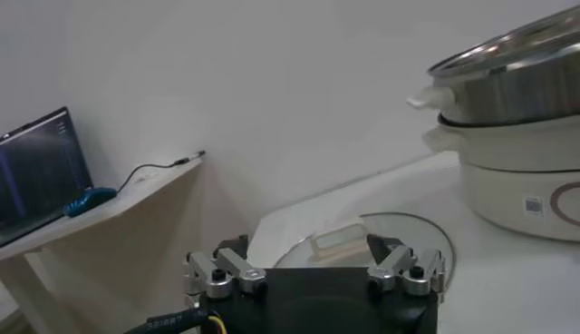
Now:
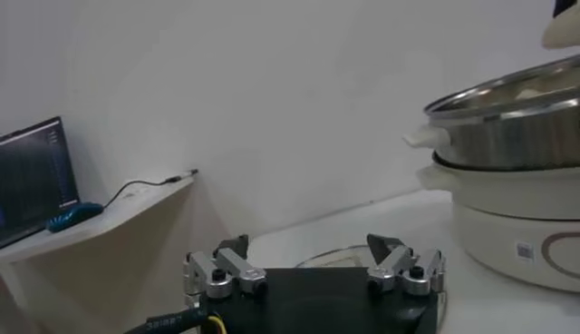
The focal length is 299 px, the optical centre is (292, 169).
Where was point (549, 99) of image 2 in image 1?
[558, 44]
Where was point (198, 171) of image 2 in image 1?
[205, 153]
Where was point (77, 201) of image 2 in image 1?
[91, 187]
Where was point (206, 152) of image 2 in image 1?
[211, 132]
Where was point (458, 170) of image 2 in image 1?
[463, 128]
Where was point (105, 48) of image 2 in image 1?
[103, 33]
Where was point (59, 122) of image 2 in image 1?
[66, 112]
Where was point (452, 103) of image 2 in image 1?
[458, 62]
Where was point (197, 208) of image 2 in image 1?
[207, 188]
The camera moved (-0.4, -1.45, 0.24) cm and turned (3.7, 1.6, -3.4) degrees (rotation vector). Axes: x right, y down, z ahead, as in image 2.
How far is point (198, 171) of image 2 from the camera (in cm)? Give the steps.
Match in image 1: (205, 153)
Lens distortion: small
With the camera's turn undone = (205, 153) rotated by (-3.7, -1.6, 3.4) degrees = (197, 167)
Shift in y = 167 − 171 = -4 px, too small to triangulate
Depth by eye ≈ 78.2 cm
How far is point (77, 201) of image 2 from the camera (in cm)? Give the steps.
Match in image 1: (91, 187)
Lens distortion: small
With the camera's turn undone = (91, 187) rotated by (-3.7, -1.6, 3.4) degrees = (76, 194)
Shift in y = 194 − 201 = -7 px, too small to triangulate
Depth by eye ≈ 75.1 cm
